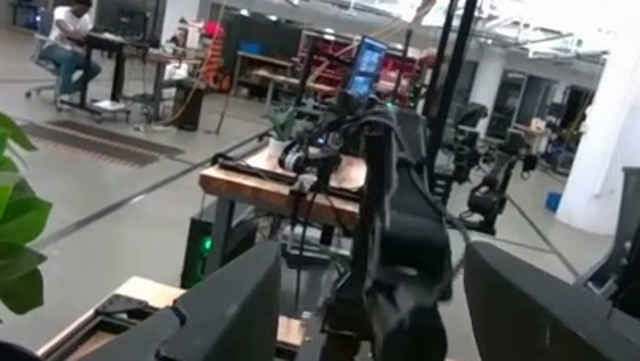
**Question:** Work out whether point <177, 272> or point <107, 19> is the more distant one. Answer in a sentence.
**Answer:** Point <107, 19> is further away.

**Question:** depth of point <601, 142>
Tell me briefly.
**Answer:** Around 4.89 m.

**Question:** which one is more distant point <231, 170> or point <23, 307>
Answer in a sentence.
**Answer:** Point <231, 170> is the more distant one.

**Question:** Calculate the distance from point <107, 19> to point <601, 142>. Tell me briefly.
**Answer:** 5.20 m

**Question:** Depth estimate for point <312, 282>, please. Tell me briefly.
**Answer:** Looks like 2.76 m.

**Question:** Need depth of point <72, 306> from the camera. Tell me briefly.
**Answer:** Approximately 2.43 m.

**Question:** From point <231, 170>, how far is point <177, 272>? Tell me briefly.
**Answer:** roughly 1.22 m

